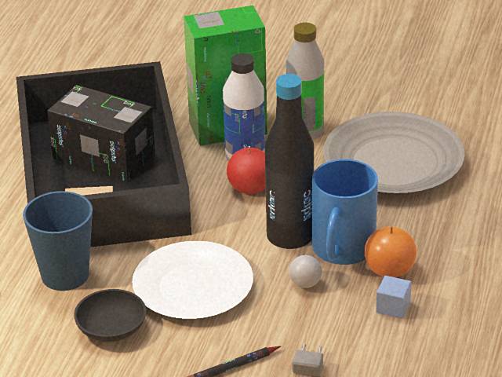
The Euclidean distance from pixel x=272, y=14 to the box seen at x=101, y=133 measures 0.5 m.
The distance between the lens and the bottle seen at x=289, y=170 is 1.9 m.
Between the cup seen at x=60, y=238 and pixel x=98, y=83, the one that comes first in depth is the cup seen at x=60, y=238.
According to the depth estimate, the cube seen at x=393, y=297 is 1.9 m from the camera.
